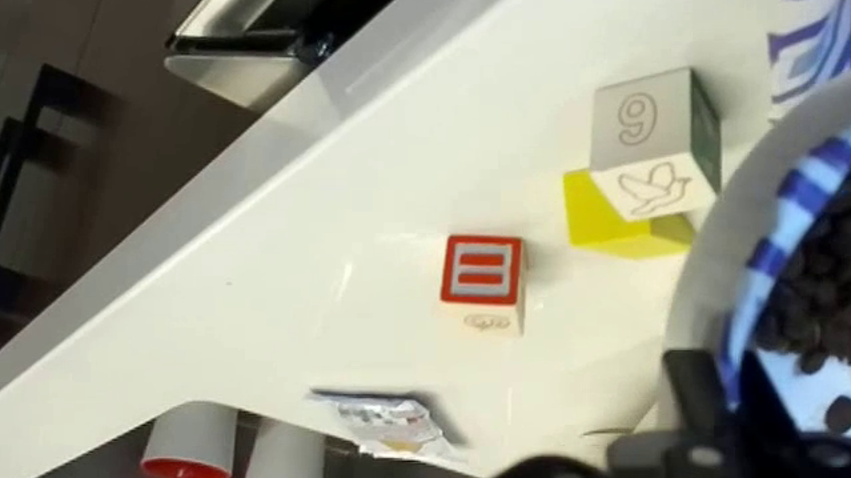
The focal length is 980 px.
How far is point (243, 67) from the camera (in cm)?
36.5
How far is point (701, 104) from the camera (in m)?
0.281
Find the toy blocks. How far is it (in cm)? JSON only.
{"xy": [655, 145], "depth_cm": 27.2}
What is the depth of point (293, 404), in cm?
58.6
